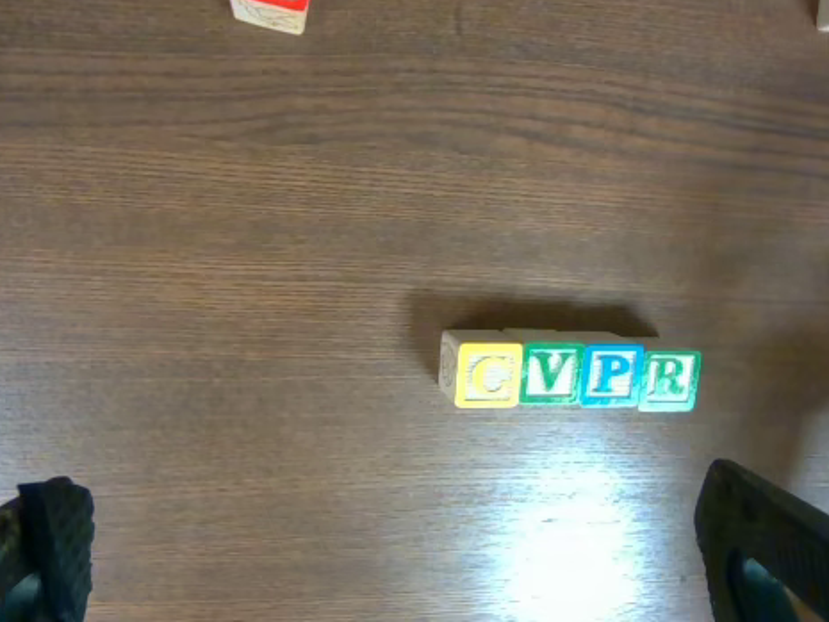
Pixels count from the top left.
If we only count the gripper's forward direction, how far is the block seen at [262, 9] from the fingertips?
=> 19.1 centimetres.
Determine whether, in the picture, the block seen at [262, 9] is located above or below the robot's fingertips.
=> Above.
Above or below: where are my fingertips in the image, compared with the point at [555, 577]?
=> Above.
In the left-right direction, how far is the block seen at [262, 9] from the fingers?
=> Left by 4.6 centimetres.
